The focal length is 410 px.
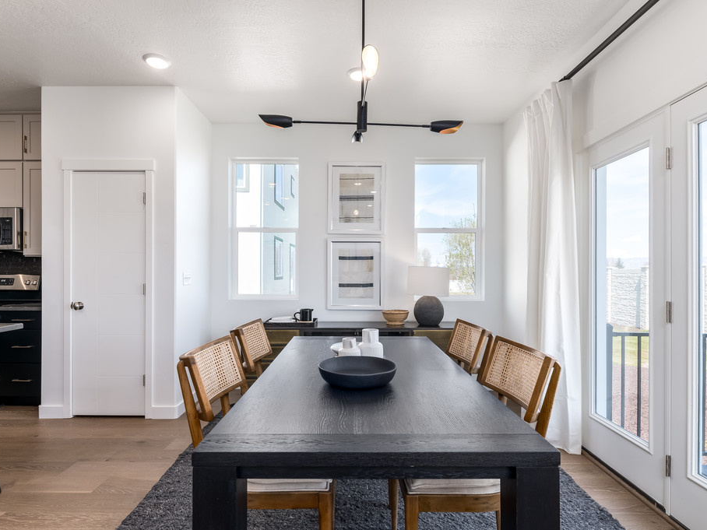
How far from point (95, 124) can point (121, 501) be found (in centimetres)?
286

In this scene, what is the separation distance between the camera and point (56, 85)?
338cm

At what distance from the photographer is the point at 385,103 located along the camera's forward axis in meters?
3.64

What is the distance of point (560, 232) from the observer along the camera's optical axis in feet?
9.11

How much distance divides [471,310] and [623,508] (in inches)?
89.4

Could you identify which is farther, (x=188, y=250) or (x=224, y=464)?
(x=188, y=250)

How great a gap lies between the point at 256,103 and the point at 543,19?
2.38 metres

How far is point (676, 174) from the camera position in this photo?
1.96m

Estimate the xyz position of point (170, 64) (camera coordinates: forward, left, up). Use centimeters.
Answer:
(300, 134, 146)

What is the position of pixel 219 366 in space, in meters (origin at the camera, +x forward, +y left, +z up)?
(1.78, 0.58, -0.44)

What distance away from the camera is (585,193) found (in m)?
2.78

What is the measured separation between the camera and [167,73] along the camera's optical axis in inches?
124

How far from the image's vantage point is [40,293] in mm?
4084

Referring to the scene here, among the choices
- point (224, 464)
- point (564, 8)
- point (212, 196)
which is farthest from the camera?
point (212, 196)

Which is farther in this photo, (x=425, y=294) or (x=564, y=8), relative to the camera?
(x=425, y=294)

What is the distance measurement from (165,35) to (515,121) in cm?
298

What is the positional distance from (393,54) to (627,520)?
3009mm

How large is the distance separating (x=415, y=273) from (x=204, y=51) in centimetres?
244

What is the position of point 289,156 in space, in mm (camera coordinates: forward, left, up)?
(4238, 663, 1125)

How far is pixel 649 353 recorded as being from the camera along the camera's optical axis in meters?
2.17

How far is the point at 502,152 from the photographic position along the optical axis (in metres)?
4.17

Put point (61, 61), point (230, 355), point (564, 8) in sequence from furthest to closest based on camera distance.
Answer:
1. point (61, 61)
2. point (564, 8)
3. point (230, 355)

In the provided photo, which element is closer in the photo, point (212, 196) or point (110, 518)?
point (110, 518)
